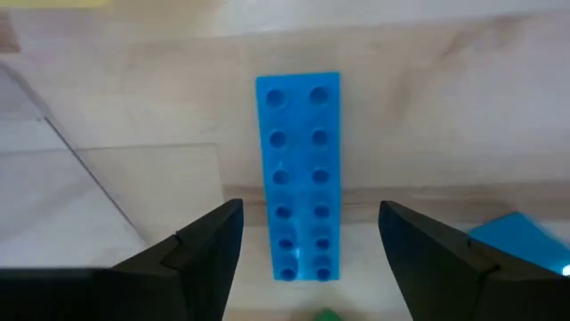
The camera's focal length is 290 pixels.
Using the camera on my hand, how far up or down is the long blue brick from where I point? Approximately 1 cm up.
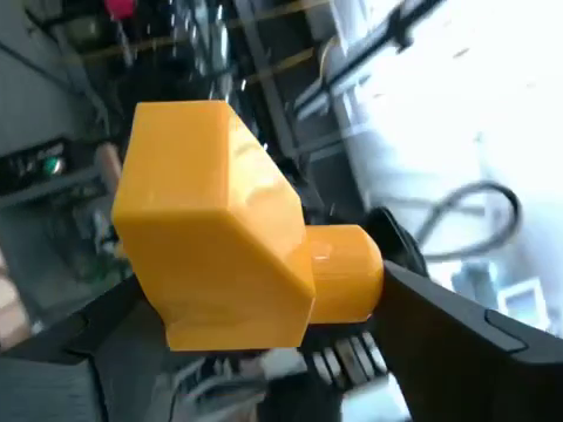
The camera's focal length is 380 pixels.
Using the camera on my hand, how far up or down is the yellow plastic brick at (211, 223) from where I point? Approximately 3 cm up.
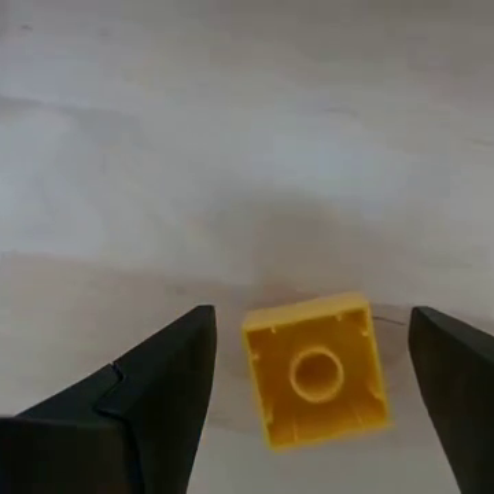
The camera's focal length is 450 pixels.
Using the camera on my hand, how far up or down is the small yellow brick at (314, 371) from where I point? Approximately 1 cm down.
